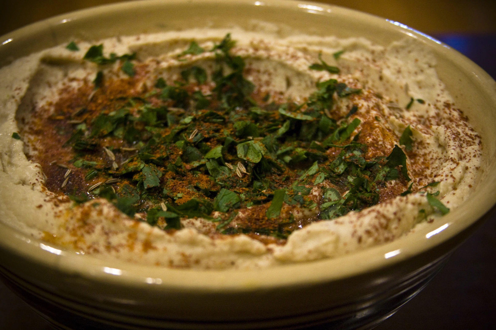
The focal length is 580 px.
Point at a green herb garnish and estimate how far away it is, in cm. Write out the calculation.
Pixel: (324, 66)
Edges: (313, 63), (339, 71)
Apparent size = √((339 − 313)² + (71 − 63)²) = 27 px
Actual size ≈ 1.0 cm
Distance = focal length × actual size ÷ apparent size = 580 × 1.0 ÷ 27 = 21.5 cm
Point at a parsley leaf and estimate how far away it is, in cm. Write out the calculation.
Pixel: (397, 160)
Edges: (393, 148), (408, 180)
Apparent size = √((408 − 393)² + (180 − 148)²) = 35 px
Actual size ≈ 1.2 cm
Distance = focal length × actual size ÷ apparent size = 580 × 1.2 ÷ 35 = 19.9 cm
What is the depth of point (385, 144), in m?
0.195
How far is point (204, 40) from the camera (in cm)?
24.4
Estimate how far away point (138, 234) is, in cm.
15.5
